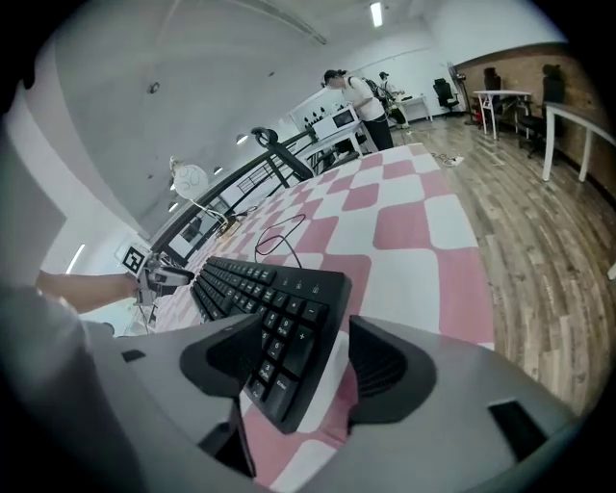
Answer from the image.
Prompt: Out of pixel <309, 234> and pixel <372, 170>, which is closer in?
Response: Pixel <309, 234>

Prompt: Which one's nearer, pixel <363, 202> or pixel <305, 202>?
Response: Pixel <363, 202>

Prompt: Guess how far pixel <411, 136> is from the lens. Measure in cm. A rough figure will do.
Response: Roughly 246 cm

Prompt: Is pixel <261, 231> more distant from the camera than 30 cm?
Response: Yes

